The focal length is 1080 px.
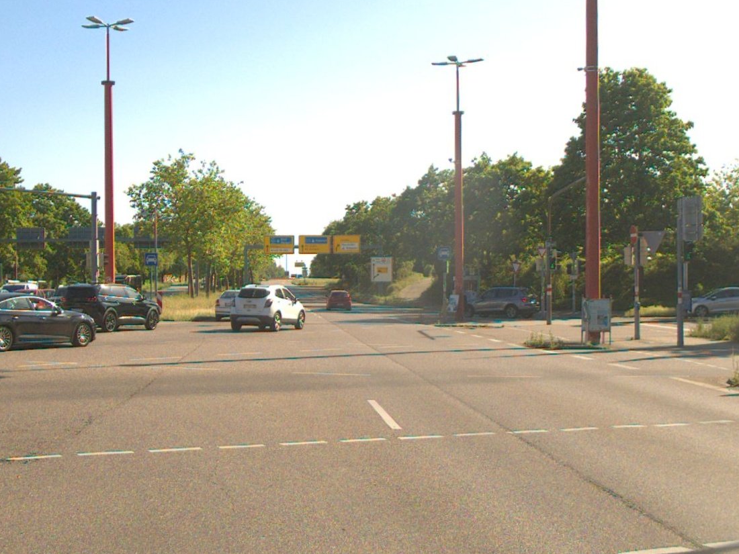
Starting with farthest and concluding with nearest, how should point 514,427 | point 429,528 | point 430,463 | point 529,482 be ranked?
point 514,427 → point 430,463 → point 529,482 → point 429,528

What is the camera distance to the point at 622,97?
6869cm

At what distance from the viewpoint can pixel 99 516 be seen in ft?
24.3

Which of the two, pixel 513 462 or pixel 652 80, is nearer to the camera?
pixel 513 462

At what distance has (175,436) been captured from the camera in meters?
11.5

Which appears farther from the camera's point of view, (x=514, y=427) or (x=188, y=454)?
(x=514, y=427)

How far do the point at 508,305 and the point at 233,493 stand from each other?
2096 inches

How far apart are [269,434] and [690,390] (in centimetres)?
841

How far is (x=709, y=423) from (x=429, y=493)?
6.17 metres

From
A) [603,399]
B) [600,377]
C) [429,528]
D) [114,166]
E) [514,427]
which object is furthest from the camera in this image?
[114,166]

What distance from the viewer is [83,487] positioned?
851 cm

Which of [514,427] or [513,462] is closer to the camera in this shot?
[513,462]

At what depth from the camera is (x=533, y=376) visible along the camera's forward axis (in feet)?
65.4

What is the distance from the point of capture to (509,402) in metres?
15.4

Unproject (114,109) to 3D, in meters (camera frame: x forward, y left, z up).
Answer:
(47.29, 11.27, 7.08)

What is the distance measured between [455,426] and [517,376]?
730 cm

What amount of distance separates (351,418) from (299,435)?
65.0 inches

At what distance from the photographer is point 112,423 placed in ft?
40.6

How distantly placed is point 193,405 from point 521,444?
16.2 feet

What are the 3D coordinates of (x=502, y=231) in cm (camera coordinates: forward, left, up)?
(7711, -928, 307)

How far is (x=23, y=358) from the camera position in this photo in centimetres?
2319

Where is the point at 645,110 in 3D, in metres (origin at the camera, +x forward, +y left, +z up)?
(66.85, -16.44, 9.53)

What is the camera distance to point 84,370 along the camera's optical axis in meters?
19.9
